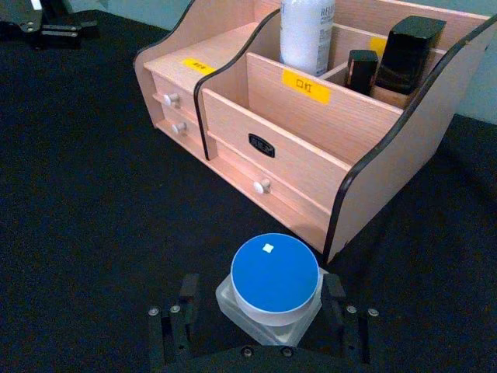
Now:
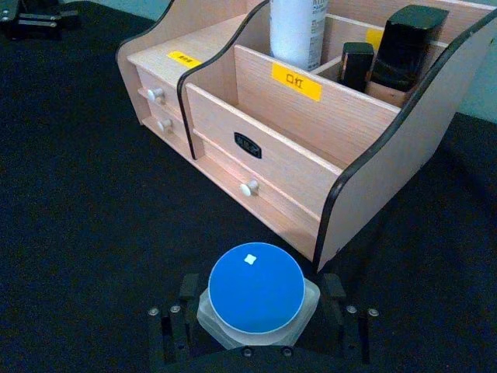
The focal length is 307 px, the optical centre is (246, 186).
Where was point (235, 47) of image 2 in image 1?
[247, 54]
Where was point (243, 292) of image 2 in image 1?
[263, 277]
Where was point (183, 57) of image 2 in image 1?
[197, 64]
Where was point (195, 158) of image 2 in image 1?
[208, 159]
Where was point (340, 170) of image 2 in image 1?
[349, 166]
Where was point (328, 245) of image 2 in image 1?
[337, 237]
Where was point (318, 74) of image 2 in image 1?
[326, 79]
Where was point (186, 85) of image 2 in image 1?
[203, 90]
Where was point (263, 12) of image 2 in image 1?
[274, 22]
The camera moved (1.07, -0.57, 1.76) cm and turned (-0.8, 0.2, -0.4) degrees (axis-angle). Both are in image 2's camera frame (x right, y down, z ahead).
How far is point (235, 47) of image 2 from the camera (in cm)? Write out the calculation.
Match in image 1: (247, 54)
Lens distortion: small
Corrected for the turn = (247, 54) rotated by (0.8, -0.2, 0.4) degrees = (247, 49)
Shift in x = 247 - 235 = 12 px
Pixels from centre = 247 - 246 = 1 px
Depth = (focal length × move right - pixels from centre × move ahead) / shift = (307 × 1.07 - 1 × 1.76) / 12 = (328.49 - 1.76) / 12 = 326.73 / 12 = 27.2 cm
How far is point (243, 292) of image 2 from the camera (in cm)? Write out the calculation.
Match in image 1: (263, 277)
Lens distortion: small
Corrected for the turn = (263, 277) rotated by (0.8, -0.2, 0.4) degrees = (261, 272)
Shift in y = 272 - 292 = -20 px
Pixels from centre = 272 - 186 = 86 px
Depth = (focal length × move down - pixels from centre × move ahead) / shift = (307 × (-0.57) - 86 × 1.76) / (-20) = (-174.99 - 151.36) / (-20) = -326.35 / (-20) = 16.3 cm
